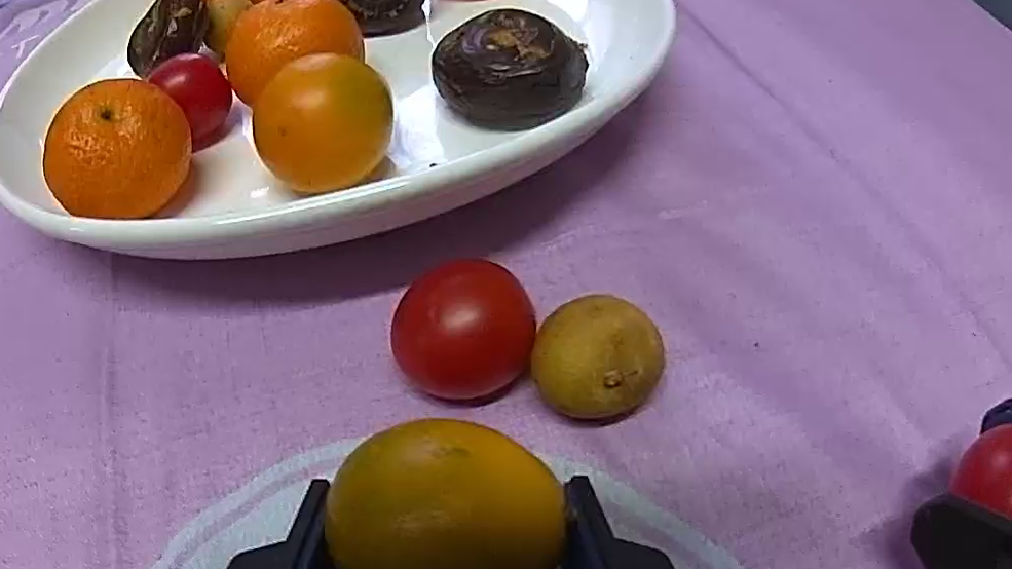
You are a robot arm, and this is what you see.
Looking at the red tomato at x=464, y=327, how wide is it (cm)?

roughly 3.0 cm

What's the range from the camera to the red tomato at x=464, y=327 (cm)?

roughly 12.8 cm

